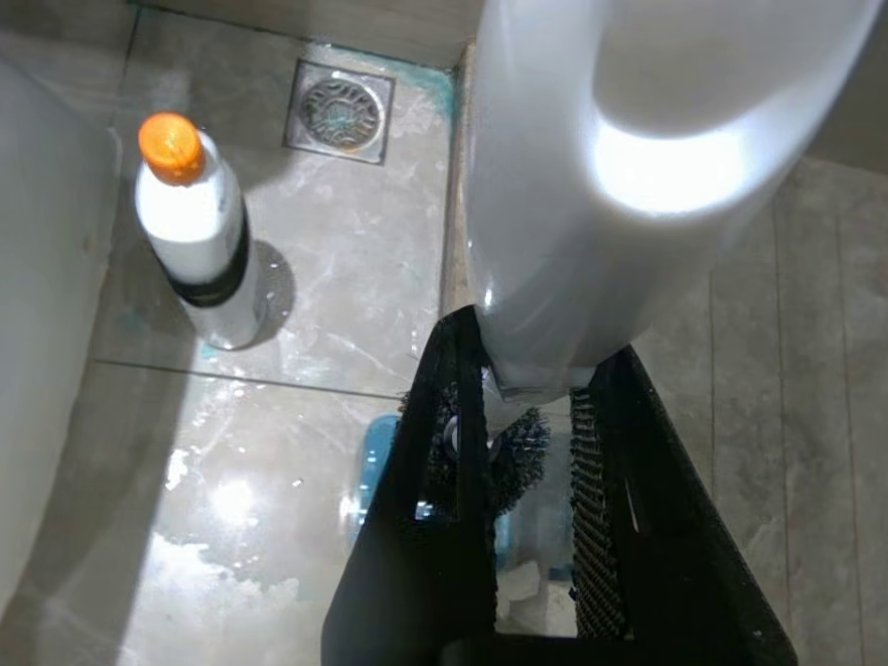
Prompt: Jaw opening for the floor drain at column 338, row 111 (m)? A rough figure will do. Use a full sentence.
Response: The floor drain at column 338, row 111 is roughly 0.10 metres across.

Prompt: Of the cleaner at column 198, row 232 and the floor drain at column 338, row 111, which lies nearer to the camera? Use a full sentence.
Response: Weighing the cleaner at column 198, row 232 against the floor drain at column 338, row 111 for camera distance, the nearer is the cleaner.

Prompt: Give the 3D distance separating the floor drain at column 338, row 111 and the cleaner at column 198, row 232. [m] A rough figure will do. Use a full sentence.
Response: Going straight from the floor drain at column 338, row 111 to the cleaner at column 198, row 232 covers 0.35 metres.

